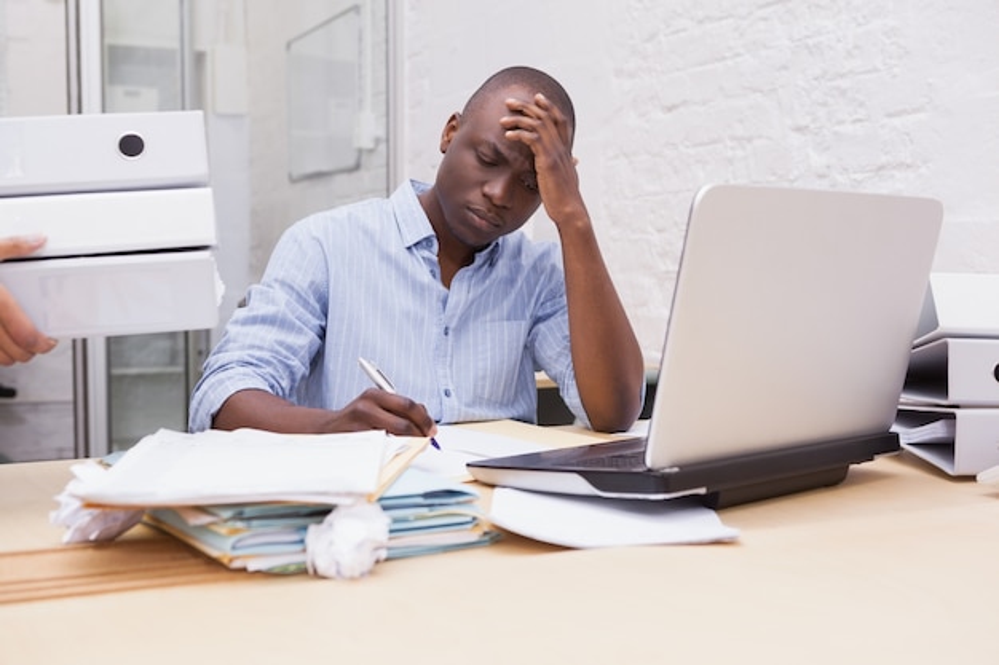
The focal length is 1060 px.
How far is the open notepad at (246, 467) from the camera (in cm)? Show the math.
Opposite edges: (73, 467), (406, 467)
Physical span ≈ 23.6 cm
Apparent span = 406 - 73 = 333 px
Distance from the camera = focal length * physical span / apparent span = 1060 * 23.6 / 333 = 75.1 cm
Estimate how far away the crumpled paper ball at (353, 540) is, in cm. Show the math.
Opposite edges: (305, 540), (388, 540)
Physical span ≈ 5.5 cm
Apparent span = 388 - 305 = 83 px
Distance from the camera = focal length * physical span / apparent span = 1060 * 5.5 / 83 = 70.2 cm
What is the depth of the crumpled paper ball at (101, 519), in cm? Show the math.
Opposite edges: (72, 467), (125, 532)
Physical span ≈ 5.9 cm
Apparent span = sqrt((125 - 72)^2 + (532 - 467)^2) = 84 px
Distance from the camera = focal length * physical span / apparent span = 1060 * 5.9 / 84 = 74.5 cm
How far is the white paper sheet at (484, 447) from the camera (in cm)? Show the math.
Opposite edges: (413, 465), (545, 448)
Physical span ≈ 14.3 cm
Apparent span = sqrt((545 - 413)^2 + (465 - 448)^2) = 133 px
Distance from the camera = focal length * physical span / apparent span = 1060 * 14.3 / 133 = 114.0 cm
